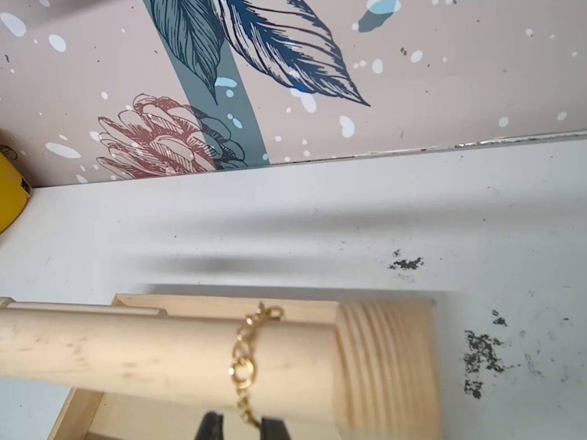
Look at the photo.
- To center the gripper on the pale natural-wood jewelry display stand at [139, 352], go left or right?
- left
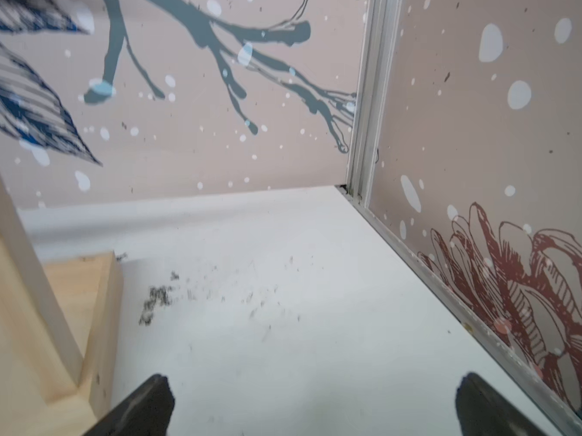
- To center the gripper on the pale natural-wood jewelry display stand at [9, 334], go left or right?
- left
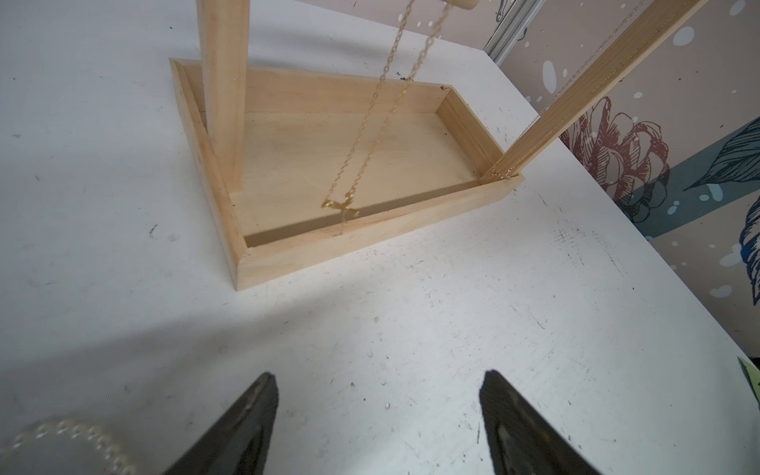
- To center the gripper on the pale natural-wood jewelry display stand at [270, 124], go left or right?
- left
